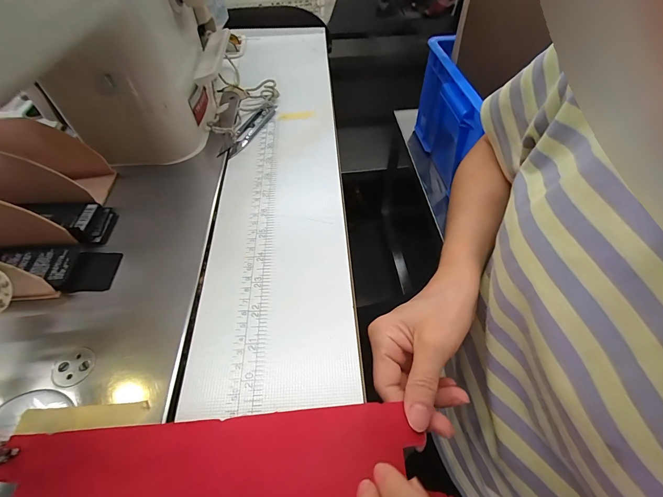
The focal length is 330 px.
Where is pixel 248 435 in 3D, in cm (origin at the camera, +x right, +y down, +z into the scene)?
(-5.1, 11.4, 20.0)

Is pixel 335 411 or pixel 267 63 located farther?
pixel 267 63

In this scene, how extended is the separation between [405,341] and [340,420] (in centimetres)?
6.8

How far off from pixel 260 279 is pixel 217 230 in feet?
0.221

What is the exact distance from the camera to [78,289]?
25.7 centimetres

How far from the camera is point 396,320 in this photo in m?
0.237

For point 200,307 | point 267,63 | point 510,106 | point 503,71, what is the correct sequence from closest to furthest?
point 200,307 → point 510,106 → point 267,63 → point 503,71

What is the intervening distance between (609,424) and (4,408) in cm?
34.0

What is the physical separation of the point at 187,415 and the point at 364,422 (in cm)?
11.1

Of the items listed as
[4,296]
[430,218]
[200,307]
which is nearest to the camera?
[4,296]

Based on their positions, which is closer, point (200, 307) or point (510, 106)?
point (200, 307)

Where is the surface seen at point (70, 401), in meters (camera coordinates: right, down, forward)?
(-0.170, 0.100, 0.215)

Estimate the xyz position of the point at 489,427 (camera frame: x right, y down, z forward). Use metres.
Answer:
(0.118, 0.134, 0.245)

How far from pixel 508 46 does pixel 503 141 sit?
0.546 metres

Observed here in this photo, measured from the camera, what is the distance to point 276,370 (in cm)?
22.5

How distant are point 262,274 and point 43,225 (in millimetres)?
177

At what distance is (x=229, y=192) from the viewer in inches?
12.75

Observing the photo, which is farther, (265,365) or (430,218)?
(430,218)

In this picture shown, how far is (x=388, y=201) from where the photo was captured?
1116 mm

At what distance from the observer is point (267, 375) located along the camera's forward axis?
0.222 meters

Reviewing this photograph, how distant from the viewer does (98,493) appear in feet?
0.590

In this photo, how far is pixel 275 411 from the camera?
0.207 metres

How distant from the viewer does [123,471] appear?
0.609 feet
